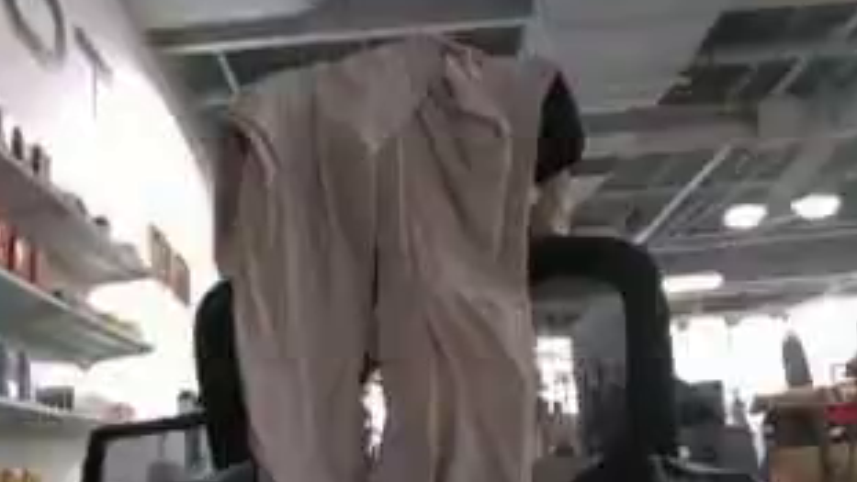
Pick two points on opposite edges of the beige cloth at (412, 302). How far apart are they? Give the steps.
Actual size ~ 25.4 cm
Opposite edges: (235, 294), (530, 308)
Size in pixels = sqrt((530 - 235)**2 + (308 - 294)**2) = 295 px
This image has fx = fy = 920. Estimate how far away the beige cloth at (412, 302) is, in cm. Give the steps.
Distance = focal length * actual size / size in pixels = 920 * 25.4 / 295 = 79.2 cm
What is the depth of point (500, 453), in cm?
75.7
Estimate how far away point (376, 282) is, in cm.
80.9
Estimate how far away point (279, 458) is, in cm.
74.5
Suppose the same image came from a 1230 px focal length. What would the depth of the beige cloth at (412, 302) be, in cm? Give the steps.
Distance = focal length * actual size / size in pixels = 1230 * 25.4 / 295 = 105.9 cm
